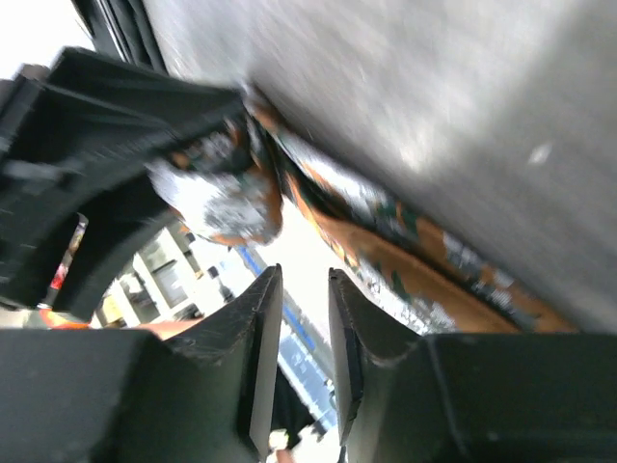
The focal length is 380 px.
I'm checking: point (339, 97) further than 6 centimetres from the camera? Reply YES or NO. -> YES
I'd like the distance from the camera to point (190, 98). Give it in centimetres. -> roughly 16.9 centimetres
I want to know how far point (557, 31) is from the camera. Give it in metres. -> roughly 0.061 metres
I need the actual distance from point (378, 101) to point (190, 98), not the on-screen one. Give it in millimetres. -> roughly 99 millimetres
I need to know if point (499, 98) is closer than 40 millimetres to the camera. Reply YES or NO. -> NO
